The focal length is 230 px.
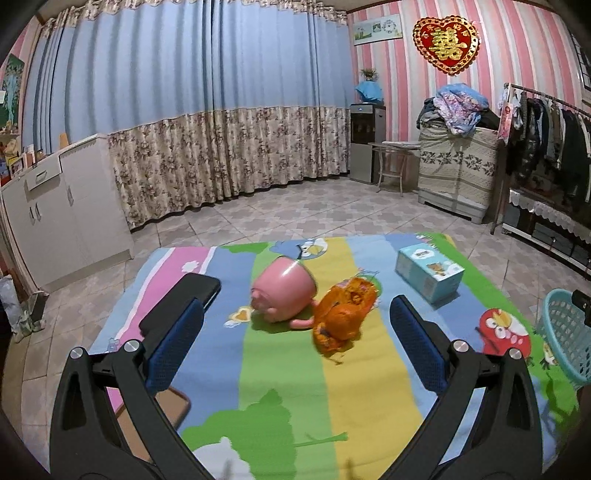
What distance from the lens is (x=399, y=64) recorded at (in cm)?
196.9

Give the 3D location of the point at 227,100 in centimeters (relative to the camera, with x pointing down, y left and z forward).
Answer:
(-132.3, 66.3, 189.3)

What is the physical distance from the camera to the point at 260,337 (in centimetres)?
27.4

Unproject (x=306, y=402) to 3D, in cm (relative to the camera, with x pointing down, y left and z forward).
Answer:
(17.4, -1.2, 19.1)

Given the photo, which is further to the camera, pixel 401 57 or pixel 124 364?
pixel 401 57

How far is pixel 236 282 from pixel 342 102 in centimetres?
295.2

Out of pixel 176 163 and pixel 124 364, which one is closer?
pixel 124 364

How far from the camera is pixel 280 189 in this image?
8.537 ft

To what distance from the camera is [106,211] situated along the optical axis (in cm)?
116.0

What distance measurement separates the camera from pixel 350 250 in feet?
1.48

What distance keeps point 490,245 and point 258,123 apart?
96.23 inches

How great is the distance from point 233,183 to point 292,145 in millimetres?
827

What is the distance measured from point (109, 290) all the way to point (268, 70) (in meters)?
2.46

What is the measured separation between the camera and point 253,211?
202.4 cm

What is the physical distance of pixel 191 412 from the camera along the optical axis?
17.1 cm

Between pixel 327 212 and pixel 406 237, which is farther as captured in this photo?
pixel 327 212

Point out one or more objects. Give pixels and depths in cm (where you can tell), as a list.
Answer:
- crumpled orange snack wrapper (345, 314): 25.2 cm
- striped cartoon mat (281, 373): 22.4 cm
- light blue tissue box (429, 271): 30.3 cm
- tipped pink cup (283, 295): 27.5 cm
- black phone (181, 299)

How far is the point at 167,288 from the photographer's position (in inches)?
13.81
